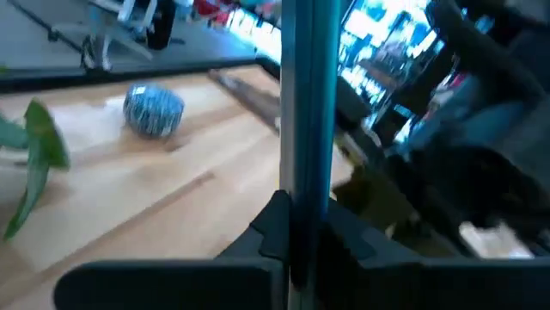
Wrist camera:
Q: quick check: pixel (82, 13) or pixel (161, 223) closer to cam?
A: pixel (161, 223)
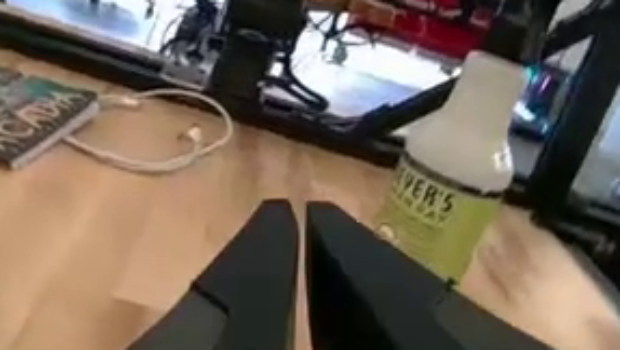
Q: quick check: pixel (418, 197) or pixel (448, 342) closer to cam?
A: pixel (448, 342)
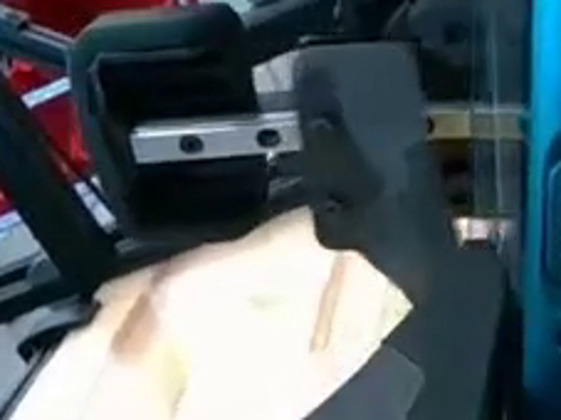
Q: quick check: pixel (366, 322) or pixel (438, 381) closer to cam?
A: pixel (438, 381)
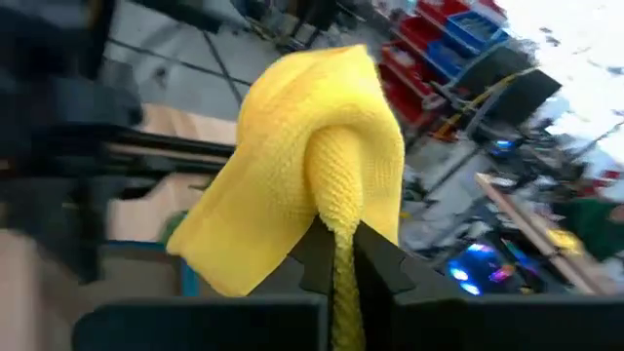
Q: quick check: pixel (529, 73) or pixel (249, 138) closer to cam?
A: pixel (249, 138)
